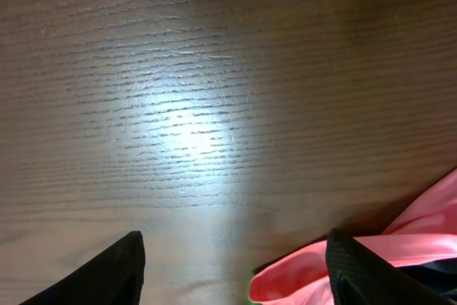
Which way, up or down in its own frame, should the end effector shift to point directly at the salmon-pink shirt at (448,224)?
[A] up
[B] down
B

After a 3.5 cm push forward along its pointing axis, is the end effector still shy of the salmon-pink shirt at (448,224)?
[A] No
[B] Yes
B

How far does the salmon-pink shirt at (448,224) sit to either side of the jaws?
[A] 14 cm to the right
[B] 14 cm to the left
A

